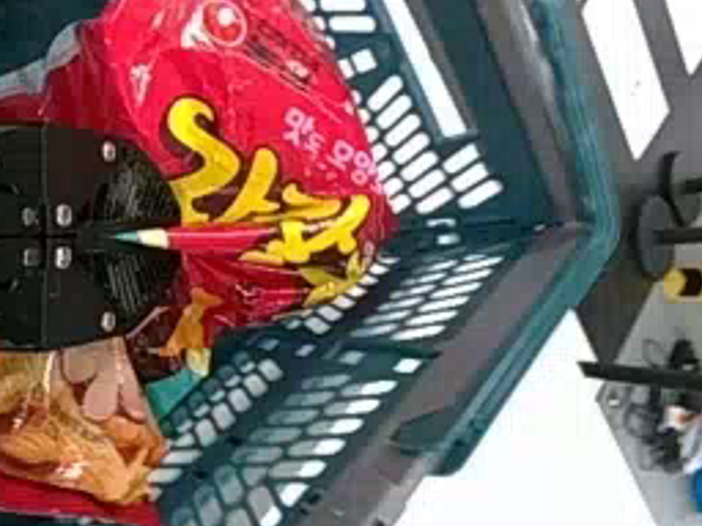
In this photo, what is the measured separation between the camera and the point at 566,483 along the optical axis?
1.609 ft

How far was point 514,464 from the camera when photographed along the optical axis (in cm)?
44.5

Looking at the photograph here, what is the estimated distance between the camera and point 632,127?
2211 millimetres

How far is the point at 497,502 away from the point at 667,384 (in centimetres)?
137.9

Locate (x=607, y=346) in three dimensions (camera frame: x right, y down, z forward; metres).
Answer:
(0.901, 0.293, 2.074)

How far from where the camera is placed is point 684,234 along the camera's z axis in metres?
2.152

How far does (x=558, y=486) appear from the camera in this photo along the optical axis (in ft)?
1.583

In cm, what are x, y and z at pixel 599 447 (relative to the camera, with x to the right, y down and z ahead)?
(22.0, 16.4, 52.6)

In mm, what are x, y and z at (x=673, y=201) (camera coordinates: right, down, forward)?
(1324, -255, 2387)

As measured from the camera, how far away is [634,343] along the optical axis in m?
2.200

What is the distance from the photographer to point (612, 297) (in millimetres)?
2098

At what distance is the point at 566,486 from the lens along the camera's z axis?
1.609 feet

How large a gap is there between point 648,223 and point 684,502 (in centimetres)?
118.5

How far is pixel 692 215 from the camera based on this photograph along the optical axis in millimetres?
2525
